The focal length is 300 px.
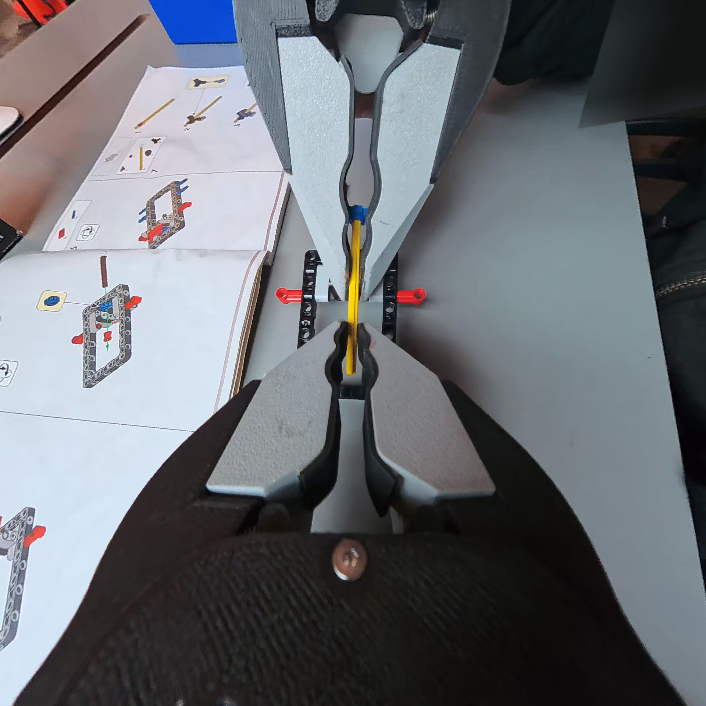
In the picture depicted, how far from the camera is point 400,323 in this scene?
0.185 meters

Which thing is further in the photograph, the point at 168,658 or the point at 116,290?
the point at 116,290

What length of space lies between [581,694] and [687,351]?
204 millimetres

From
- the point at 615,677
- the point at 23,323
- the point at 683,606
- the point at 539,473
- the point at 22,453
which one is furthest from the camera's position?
the point at 23,323

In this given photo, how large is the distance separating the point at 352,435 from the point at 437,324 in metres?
0.084

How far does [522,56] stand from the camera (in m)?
0.216

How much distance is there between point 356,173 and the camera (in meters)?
0.244

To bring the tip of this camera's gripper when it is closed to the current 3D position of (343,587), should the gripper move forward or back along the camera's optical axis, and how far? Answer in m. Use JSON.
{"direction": "back", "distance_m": 0.106}

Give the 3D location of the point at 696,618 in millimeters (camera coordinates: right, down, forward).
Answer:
(138, 106, 119)

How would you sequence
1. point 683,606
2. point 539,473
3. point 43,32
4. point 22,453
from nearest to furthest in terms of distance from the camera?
point 539,473, point 683,606, point 22,453, point 43,32

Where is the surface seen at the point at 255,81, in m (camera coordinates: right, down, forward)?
(-0.035, -0.098, 0.107)

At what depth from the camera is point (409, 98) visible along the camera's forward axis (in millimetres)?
108

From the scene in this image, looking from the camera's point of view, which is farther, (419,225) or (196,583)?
(419,225)

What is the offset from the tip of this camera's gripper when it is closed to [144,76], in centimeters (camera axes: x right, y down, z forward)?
(-22.9, -28.9, 17.3)

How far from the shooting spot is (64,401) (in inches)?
7.09

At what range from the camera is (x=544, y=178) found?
0.730ft

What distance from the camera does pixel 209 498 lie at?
0.063m

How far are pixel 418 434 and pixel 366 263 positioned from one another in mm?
91

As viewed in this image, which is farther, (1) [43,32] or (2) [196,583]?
(1) [43,32]

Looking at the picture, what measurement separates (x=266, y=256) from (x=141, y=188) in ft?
0.490

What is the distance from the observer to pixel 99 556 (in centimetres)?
14.7

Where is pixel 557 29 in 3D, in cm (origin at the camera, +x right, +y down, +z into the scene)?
(14.0, -22.1, 20.2)

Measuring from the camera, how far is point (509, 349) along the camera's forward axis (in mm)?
172

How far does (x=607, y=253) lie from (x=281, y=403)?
0.227 metres

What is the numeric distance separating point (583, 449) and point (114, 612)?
7.19 inches

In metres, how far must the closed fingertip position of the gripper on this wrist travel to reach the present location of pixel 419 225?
0.111

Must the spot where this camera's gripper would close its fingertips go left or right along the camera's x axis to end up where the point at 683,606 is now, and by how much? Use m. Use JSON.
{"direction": "right", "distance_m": 0.134}
